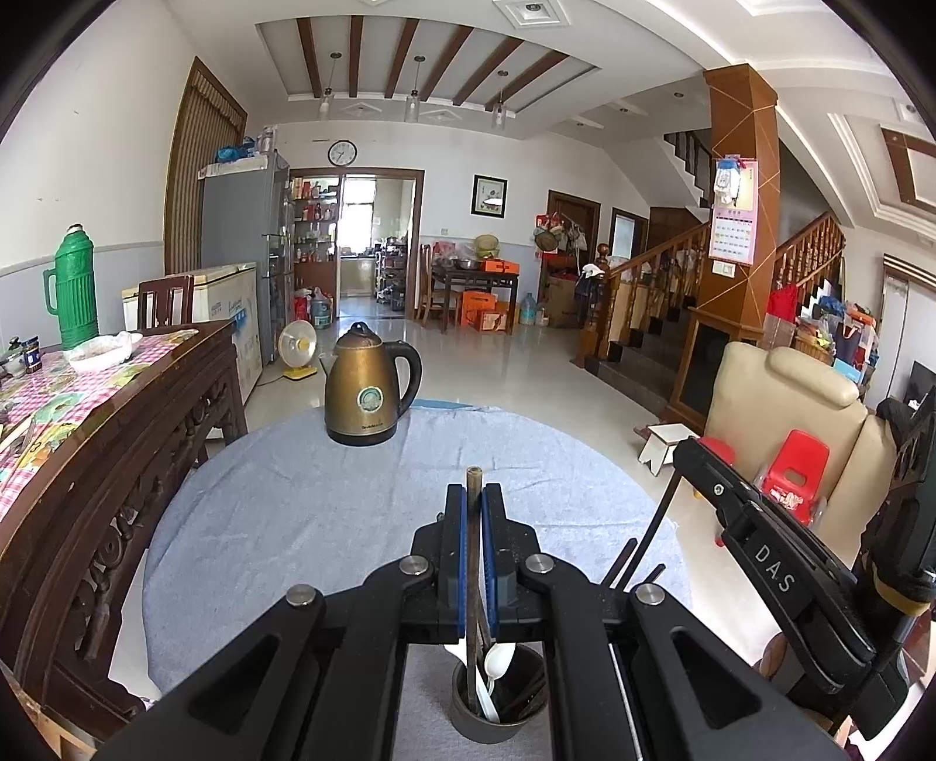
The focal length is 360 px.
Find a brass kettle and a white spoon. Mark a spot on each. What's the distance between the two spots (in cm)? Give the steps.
Brass kettle: pixel (365, 405), depth ≈ 66.5 cm
White spoon: pixel (505, 654), depth ≈ 21.6 cm
Offset across the image ≈ 28.4 cm
Depth offset = 66.5 - 21.6 = 44.9 cm
Total distance = sqrt(offset across the image^2 + depth offset^2) = sqrt(28.4^2 + 44.9^2) = 53.1 cm
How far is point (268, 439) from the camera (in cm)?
66.6
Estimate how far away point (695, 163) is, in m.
3.59
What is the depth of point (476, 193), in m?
4.24
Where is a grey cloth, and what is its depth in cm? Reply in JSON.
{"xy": [287, 506], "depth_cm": 50.4}
